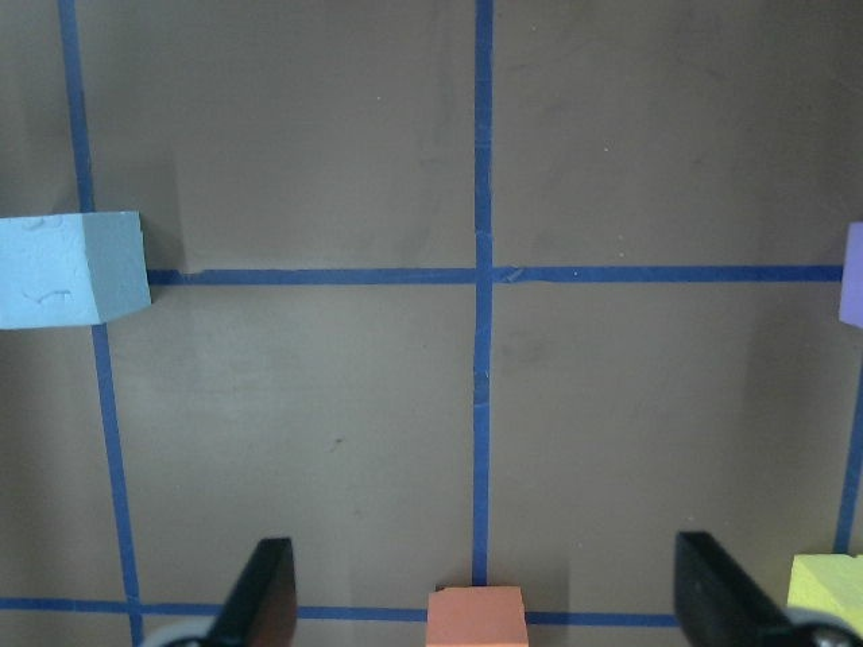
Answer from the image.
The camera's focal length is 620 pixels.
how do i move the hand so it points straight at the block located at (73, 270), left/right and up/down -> 20.6 cm left and 7.1 cm up
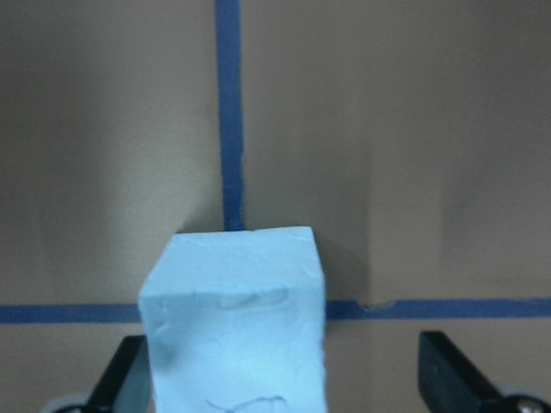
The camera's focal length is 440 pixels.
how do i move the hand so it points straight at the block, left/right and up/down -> 1.7 cm left and 2.4 cm up
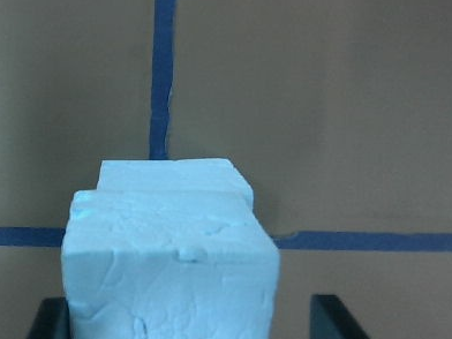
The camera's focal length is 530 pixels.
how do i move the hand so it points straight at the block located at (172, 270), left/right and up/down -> 0.4 cm left and 1.3 cm up
